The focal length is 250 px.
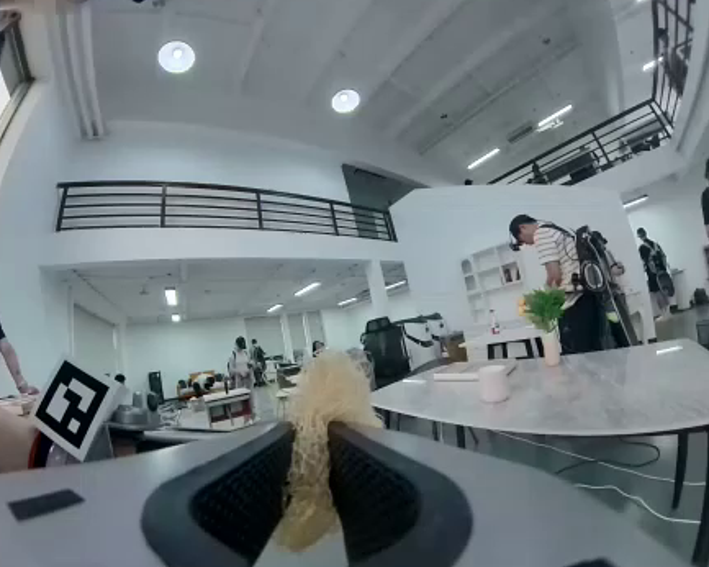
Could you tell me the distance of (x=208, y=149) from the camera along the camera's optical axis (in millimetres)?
3285

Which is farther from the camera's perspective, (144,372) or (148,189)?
(144,372)

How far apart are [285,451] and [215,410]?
3146 millimetres

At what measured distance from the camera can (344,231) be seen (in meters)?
4.42

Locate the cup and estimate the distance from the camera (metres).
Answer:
(493, 385), 0.599 metres

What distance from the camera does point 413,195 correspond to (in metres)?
4.73

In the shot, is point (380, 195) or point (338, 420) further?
point (380, 195)

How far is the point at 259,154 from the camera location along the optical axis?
12.566ft

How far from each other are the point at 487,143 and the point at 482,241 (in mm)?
3576

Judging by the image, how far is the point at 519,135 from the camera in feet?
16.34

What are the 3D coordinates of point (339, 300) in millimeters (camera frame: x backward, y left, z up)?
(-5301, 311, -371)

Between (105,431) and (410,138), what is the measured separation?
6.76 m

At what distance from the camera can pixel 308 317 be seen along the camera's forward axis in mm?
5439

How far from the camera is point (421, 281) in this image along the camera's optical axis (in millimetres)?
4479

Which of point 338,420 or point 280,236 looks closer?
point 338,420

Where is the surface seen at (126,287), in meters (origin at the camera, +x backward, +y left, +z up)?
(-3.035, 3.676, -0.017)

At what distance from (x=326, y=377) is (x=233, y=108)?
16.199 ft

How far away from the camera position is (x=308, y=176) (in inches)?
170.48
